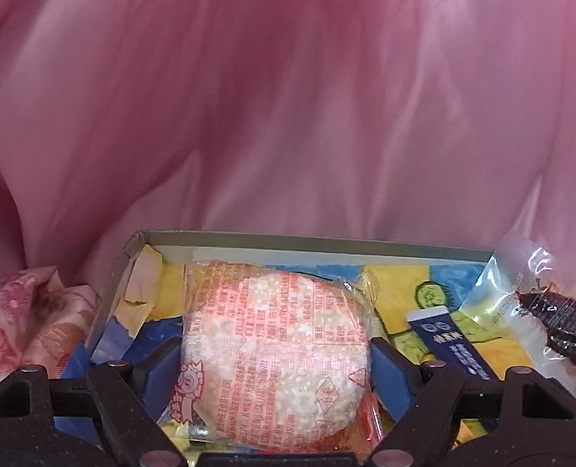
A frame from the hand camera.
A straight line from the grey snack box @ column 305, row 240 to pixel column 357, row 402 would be 22 centimeters long.
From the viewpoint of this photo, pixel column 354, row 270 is 35 centimeters away.
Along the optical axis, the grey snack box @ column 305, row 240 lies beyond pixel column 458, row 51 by 7 centimeters.
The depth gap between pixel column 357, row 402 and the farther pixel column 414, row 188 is 22 centimeters.
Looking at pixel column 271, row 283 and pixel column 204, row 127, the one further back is pixel column 204, row 127.
